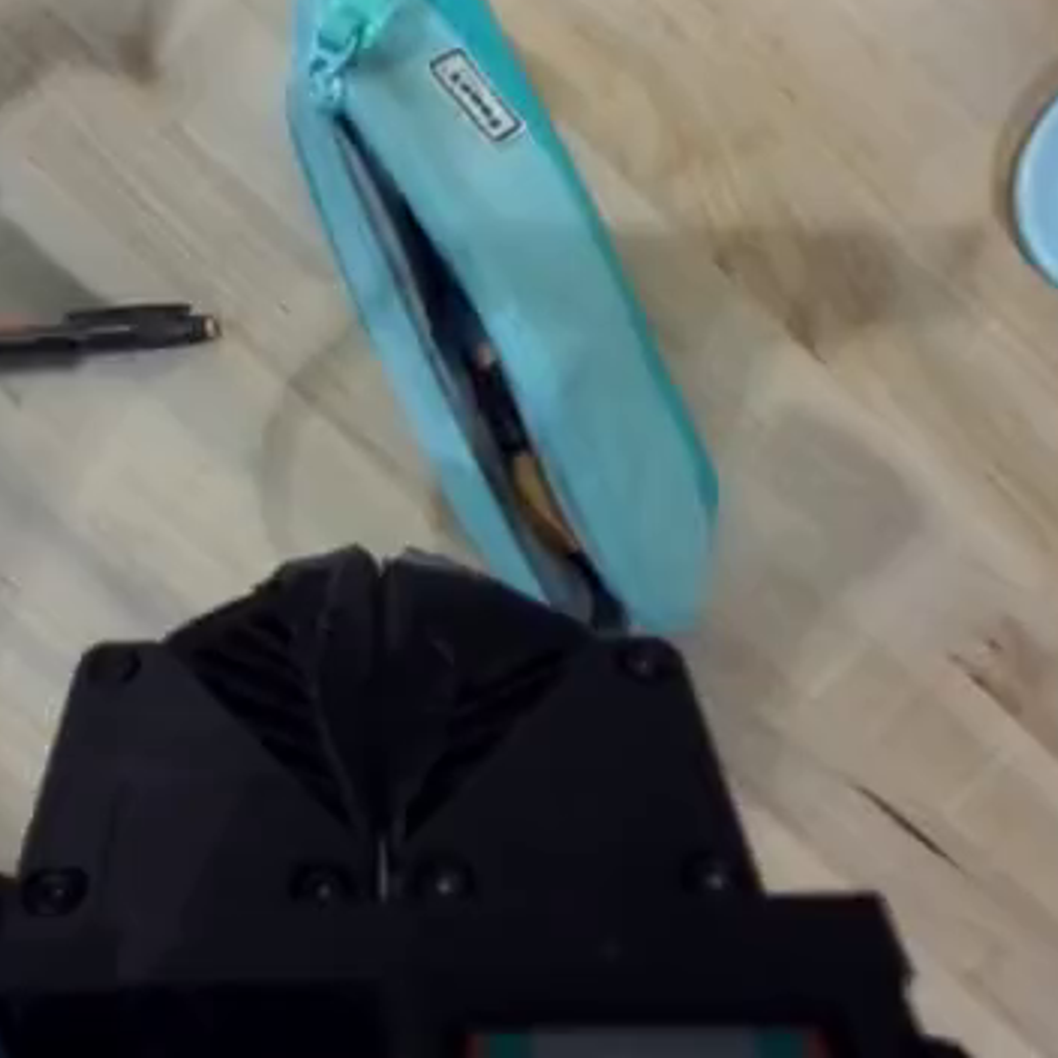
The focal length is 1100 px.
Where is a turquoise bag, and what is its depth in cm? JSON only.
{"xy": [494, 296], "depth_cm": 31.3}
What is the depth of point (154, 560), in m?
0.437
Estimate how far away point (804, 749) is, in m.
0.430
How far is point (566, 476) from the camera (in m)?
0.327
